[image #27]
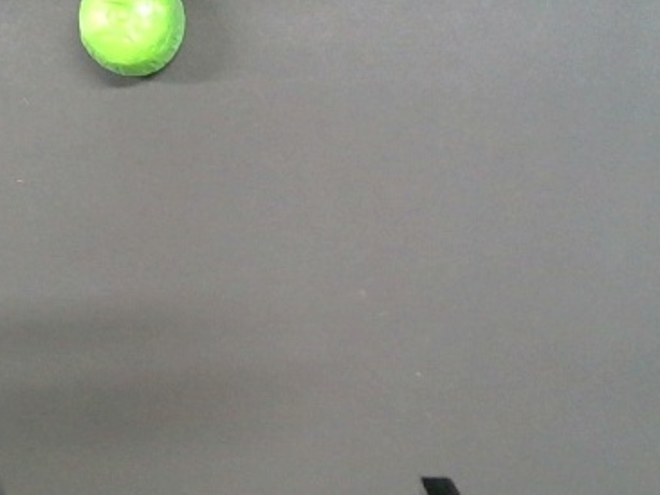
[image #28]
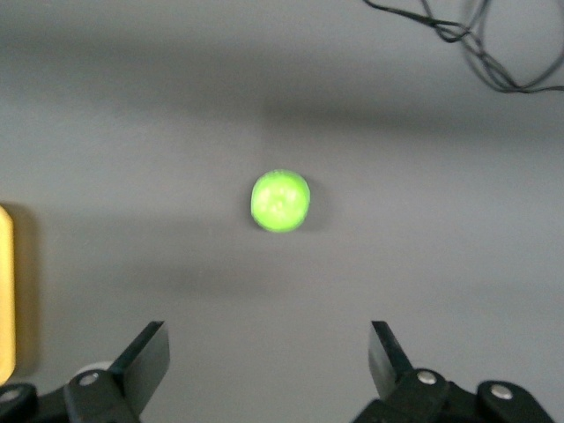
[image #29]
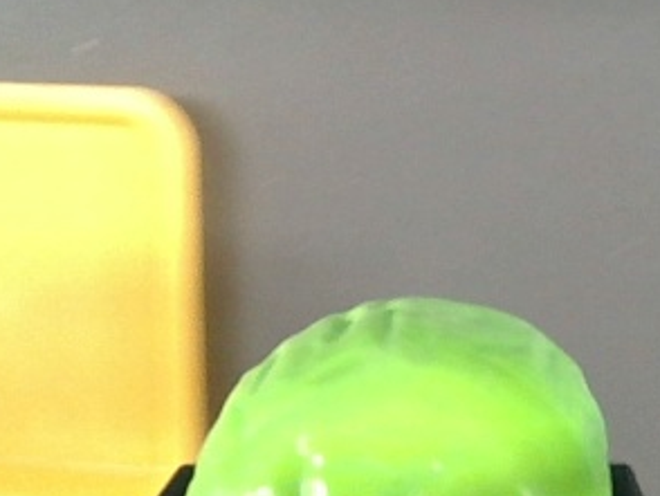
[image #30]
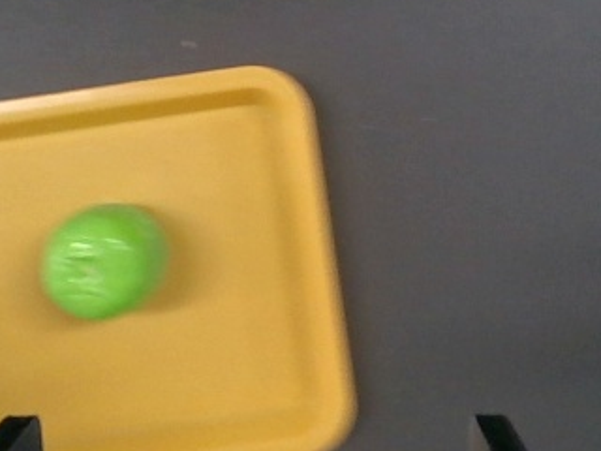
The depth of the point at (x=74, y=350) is 50.6 centimeters.
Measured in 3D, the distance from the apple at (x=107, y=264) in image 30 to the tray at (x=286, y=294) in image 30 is 12.8 centimeters.
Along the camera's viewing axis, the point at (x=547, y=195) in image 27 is 57.9 centimeters out.
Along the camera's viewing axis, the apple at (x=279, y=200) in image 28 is 38.2 centimeters out.
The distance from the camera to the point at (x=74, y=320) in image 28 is 48.6 centimeters.
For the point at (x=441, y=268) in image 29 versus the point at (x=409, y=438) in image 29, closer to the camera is the point at (x=409, y=438) in image 29.
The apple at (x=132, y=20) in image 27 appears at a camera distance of 45.3 centimeters.
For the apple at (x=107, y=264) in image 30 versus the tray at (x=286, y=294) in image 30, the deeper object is the tray.
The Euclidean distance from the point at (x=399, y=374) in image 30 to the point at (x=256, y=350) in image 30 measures 10.2 centimeters.
